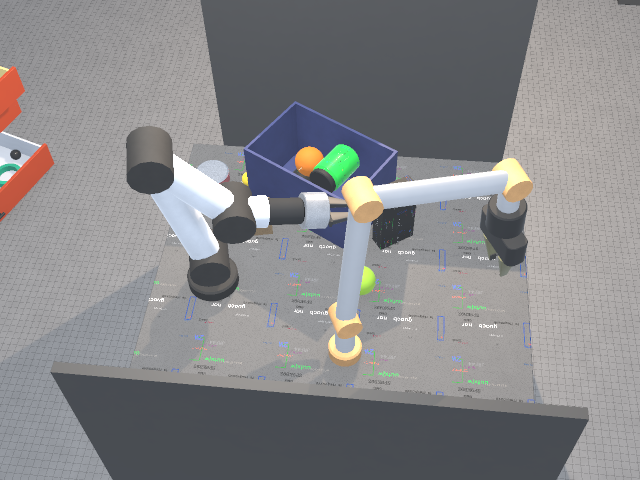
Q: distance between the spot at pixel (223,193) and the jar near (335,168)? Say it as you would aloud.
thirty-six centimetres
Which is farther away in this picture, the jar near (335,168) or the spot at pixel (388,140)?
the spot at pixel (388,140)
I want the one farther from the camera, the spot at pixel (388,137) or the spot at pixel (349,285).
the spot at pixel (388,137)
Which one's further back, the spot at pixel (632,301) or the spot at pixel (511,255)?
the spot at pixel (632,301)
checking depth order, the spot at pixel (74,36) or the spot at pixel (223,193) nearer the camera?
the spot at pixel (223,193)
